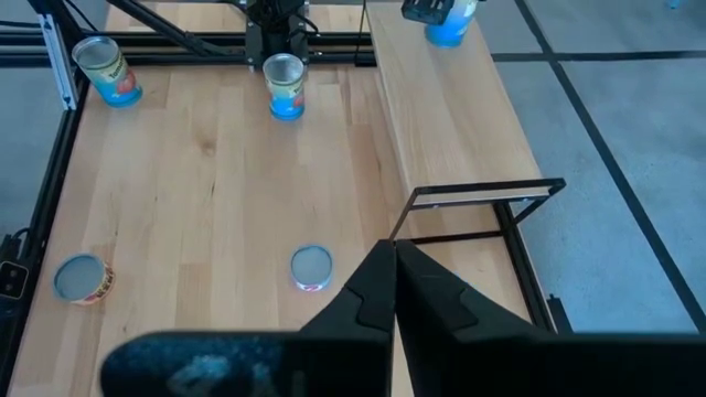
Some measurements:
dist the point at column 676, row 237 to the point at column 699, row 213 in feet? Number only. 0.7
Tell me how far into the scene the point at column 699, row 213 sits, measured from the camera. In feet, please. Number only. 5.6
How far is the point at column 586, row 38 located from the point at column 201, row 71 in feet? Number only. 8.1
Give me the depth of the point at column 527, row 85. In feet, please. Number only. 6.5
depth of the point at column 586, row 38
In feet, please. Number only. 7.3
